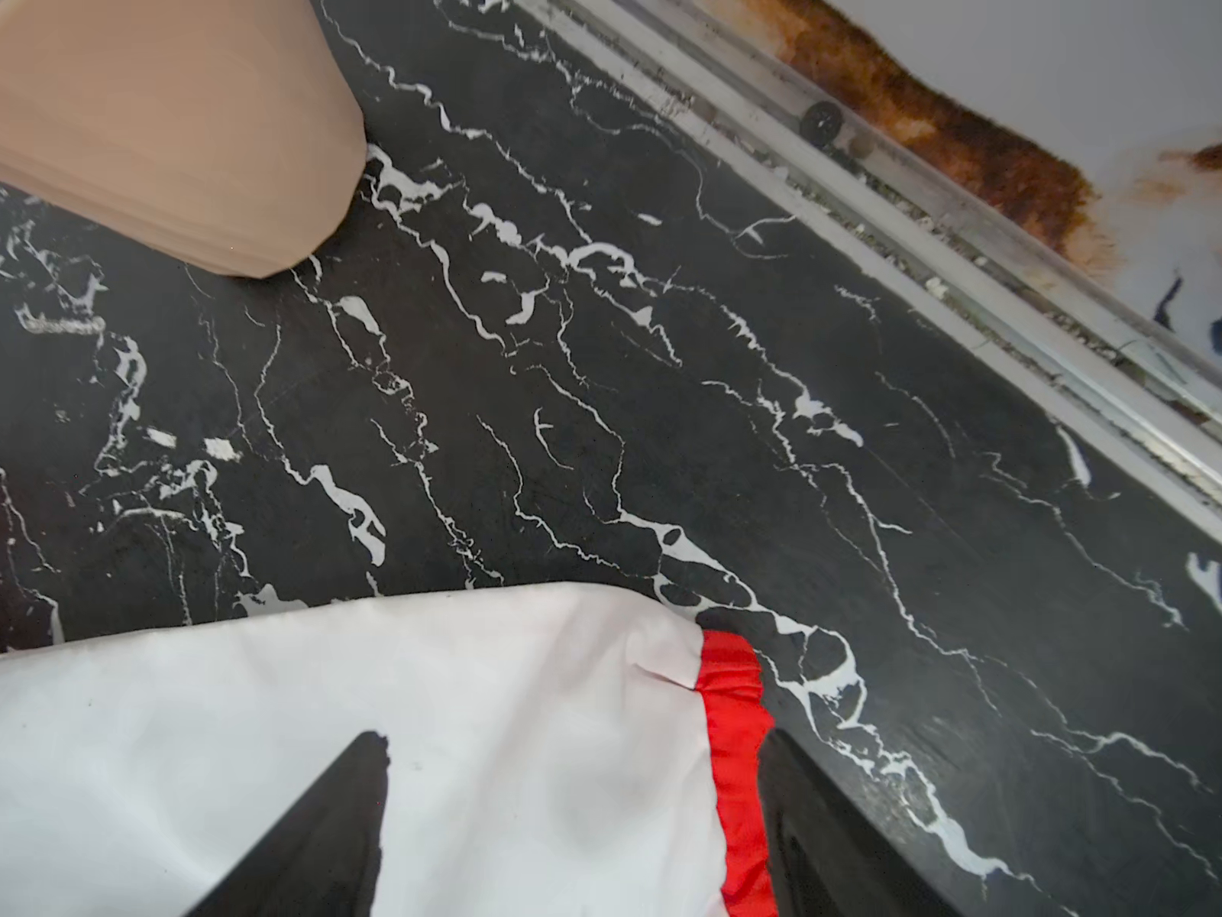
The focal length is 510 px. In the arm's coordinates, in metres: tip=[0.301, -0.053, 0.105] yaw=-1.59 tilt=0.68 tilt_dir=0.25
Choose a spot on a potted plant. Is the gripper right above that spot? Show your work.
Potted plant: pixel (170, 116)
Spot straight below the gripper: (627, 675)
Offset right in the image ≈ -0.129 m
Offset up in the image ≈ 0.159 m
Image right, in the arm's axes = (cos(yaw), sin(yaw)) = (cos(-1.59), sin(-1.59)) = (-0.019, -1.000)
Image up, in the arm's axes = (-sin(yaw), cos(yaw)) = (1.000, -0.019)
Move = offset right × image right + offset up × image up = -0.129 × (-0.019, -1.000) + 0.159 × (1.000, -0.019) = (0.161, 0.126) m
Goal = tip + move = (0.301, -0.053) + (0.161, 0.126) = (0.462, 0.073) m
Length of the move = √(0.161² + 0.126²) = 0.204 m
Lined up (within 0.02 m)? 0.204 ≥ 0.02, so no
